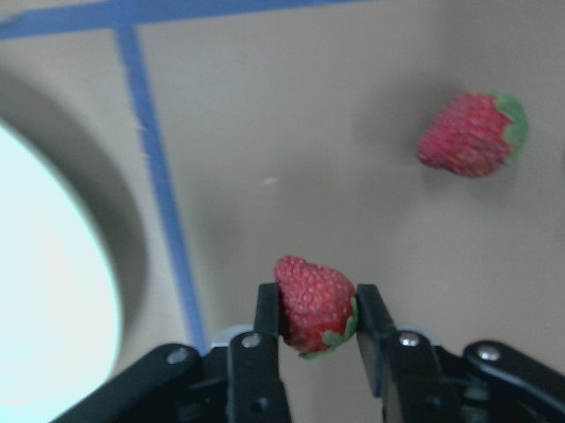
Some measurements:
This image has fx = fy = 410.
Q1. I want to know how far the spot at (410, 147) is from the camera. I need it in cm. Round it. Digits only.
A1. 18

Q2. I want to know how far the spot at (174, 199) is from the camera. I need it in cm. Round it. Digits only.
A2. 19

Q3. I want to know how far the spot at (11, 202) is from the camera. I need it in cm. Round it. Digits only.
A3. 19

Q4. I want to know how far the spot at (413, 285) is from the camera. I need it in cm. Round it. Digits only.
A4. 21

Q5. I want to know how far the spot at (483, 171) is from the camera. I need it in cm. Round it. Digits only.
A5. 16

